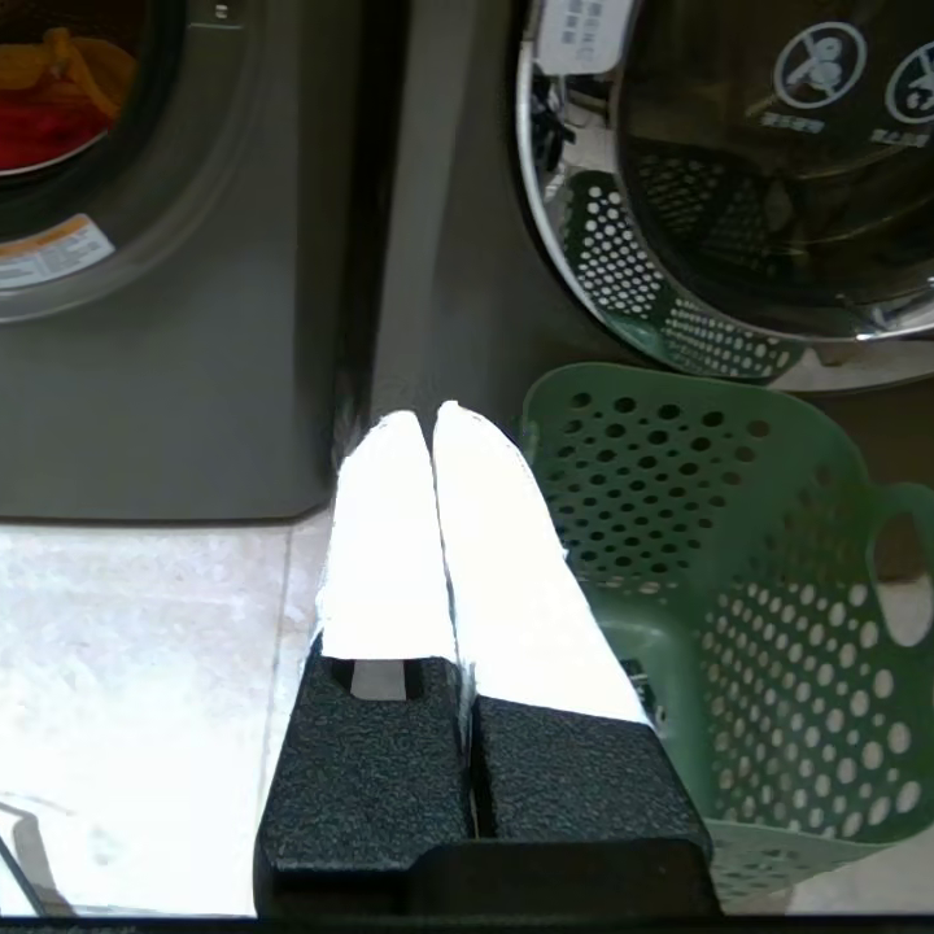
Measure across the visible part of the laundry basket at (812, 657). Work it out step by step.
Physical size ≈ 37.1 cm
Edges: (685, 378), (896, 842)
Size in the image = √((896 − 685)² + (842 − 378)²) = 510 px
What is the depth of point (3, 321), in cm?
71.9
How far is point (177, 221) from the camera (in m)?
0.669
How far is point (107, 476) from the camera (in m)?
0.865
